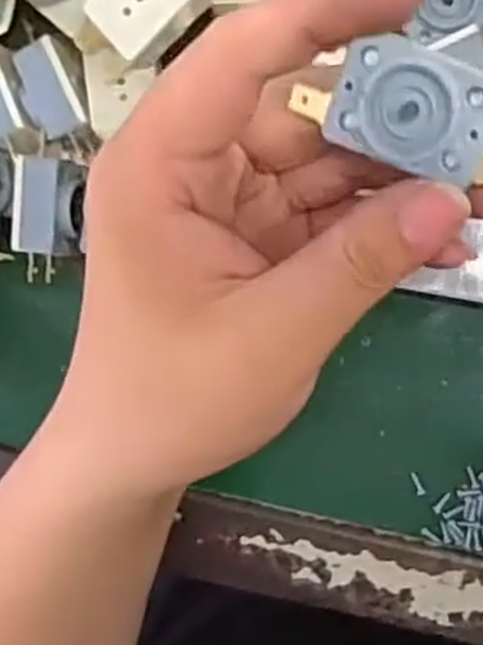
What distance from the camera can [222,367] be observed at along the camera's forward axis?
0.205 metres

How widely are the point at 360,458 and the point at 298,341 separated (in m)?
0.161

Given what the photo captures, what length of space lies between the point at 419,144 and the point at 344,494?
0.658 feet

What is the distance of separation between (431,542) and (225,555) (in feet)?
0.292

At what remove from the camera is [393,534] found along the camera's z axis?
0.346 meters

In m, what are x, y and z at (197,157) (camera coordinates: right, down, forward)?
(-0.010, -0.038, 0.199)

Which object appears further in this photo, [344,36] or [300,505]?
[300,505]

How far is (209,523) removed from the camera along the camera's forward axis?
1.202ft

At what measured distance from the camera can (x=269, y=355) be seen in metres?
0.205

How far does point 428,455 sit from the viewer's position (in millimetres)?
343

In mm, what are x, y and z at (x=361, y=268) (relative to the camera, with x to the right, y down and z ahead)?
(29, -12, 196)

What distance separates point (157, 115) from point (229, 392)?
0.219 feet

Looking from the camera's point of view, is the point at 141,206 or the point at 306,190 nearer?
the point at 141,206

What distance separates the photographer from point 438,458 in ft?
1.122

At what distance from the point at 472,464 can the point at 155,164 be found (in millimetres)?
203

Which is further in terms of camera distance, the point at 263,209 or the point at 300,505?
the point at 300,505

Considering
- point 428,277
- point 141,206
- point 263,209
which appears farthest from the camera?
point 428,277

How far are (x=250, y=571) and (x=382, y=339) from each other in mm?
115

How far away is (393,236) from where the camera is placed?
19.4cm

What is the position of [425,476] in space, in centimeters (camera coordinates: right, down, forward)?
(7.7, 6.4, 34.3)

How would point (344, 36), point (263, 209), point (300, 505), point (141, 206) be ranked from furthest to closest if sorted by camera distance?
point (300, 505) > point (263, 209) > point (141, 206) > point (344, 36)

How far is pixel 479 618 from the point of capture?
0.335 meters

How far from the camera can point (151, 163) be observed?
199mm
